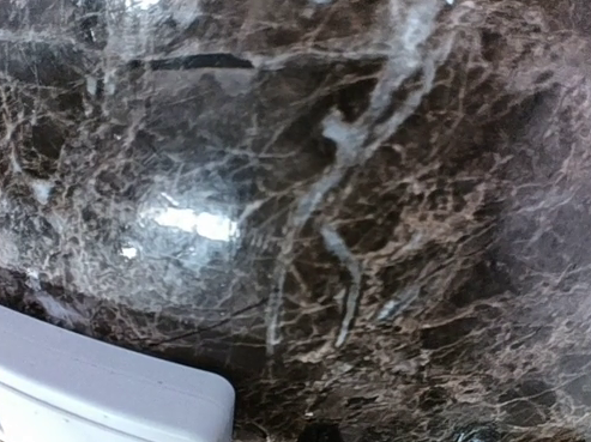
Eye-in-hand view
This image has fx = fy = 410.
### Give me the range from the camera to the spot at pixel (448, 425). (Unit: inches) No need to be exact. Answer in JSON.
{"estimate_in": 3}

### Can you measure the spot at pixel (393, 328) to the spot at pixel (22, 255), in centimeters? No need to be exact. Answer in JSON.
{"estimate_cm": 8}

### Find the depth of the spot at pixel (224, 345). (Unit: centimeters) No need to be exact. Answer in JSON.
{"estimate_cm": 8}

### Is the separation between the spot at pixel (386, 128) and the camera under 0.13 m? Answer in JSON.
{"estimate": true}

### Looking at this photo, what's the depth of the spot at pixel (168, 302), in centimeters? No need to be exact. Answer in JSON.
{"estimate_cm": 8}

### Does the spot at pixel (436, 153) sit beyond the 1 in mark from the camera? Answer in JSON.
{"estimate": true}

